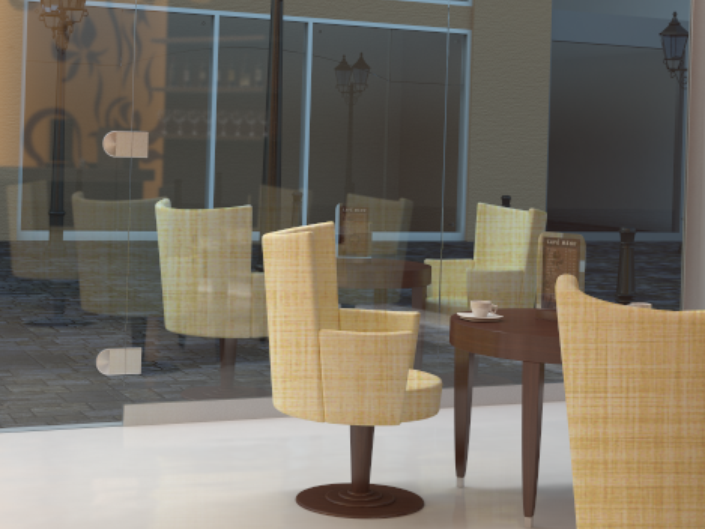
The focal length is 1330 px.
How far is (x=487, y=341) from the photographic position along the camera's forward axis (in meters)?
4.79

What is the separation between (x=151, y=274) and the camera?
245 inches

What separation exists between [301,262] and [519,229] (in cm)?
260

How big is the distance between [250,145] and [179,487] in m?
1.86

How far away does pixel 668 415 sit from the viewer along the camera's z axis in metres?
2.84

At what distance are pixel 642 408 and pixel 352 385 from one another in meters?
1.90

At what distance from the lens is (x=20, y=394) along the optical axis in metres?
6.01

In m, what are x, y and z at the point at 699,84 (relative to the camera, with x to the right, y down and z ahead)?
(1.95, -1.01, 7.43)

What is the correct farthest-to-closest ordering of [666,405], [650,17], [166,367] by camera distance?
[650,17]
[166,367]
[666,405]

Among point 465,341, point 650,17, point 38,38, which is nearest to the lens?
point 465,341

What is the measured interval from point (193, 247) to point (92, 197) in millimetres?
536

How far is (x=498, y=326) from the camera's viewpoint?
488 centimetres

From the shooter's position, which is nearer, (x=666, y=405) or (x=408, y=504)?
(x=666, y=405)

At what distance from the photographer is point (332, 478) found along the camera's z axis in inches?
212

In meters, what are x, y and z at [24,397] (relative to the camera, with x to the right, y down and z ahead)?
(-1.46, 0.59, 6.02)

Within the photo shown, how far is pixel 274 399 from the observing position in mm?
4941

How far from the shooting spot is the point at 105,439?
5936mm

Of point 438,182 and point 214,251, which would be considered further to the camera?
point 438,182

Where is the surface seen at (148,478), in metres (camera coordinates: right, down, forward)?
(-0.80, 0.83, 5.28)

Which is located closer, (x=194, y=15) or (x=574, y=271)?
(x=574, y=271)

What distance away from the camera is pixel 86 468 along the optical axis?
17.8ft

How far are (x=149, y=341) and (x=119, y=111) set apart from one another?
42.3 inches

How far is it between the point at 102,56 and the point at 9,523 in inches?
90.8
